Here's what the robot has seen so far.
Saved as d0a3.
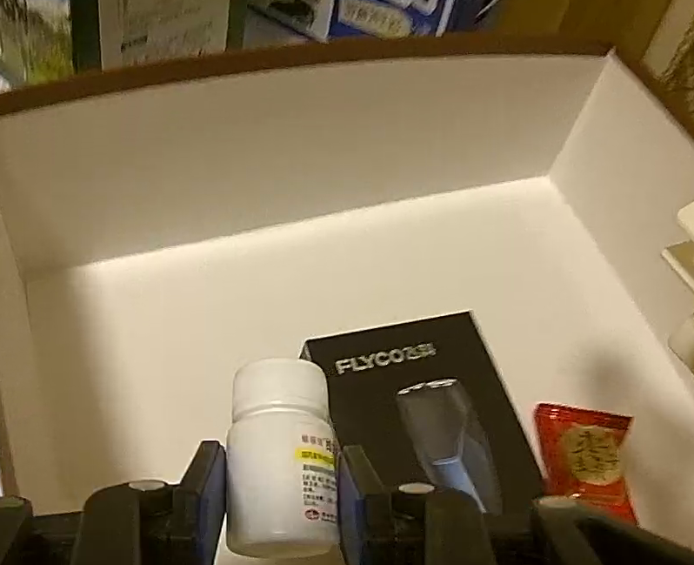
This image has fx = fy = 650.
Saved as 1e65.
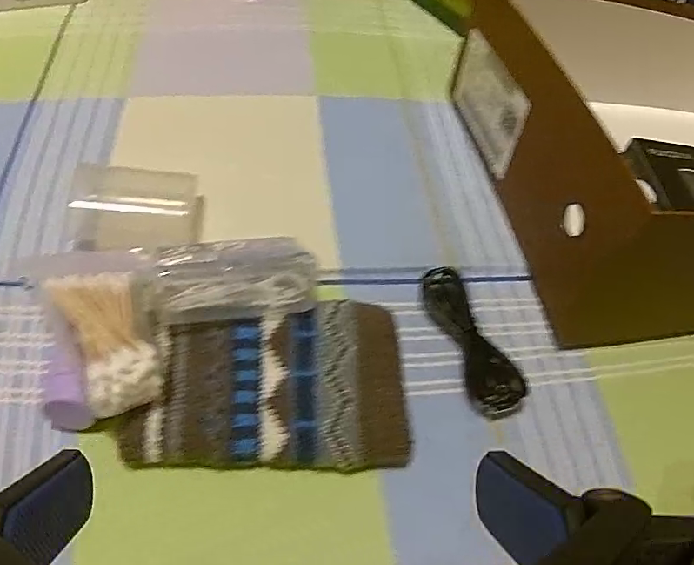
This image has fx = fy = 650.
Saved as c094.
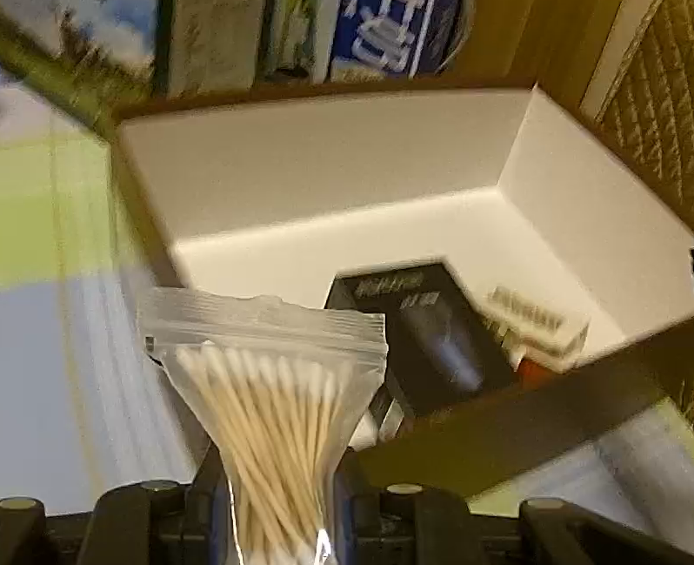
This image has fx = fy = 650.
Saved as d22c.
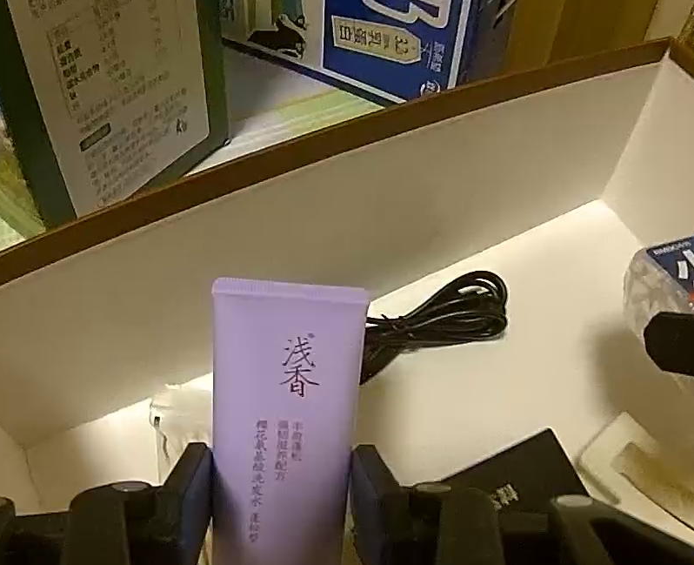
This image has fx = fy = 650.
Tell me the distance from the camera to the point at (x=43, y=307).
Roughly 19.6 centimetres.
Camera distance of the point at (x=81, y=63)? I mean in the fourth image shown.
Roughly 24.6 centimetres.
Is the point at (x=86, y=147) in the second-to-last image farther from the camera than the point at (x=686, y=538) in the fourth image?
Yes.
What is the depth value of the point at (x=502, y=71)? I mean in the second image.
Roughly 41.7 centimetres.
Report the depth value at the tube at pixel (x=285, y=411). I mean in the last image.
Roughly 14.2 centimetres.
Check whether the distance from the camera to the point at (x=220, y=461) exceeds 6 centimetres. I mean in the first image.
Yes.
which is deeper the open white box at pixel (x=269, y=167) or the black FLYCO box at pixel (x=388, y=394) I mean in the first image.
The open white box.
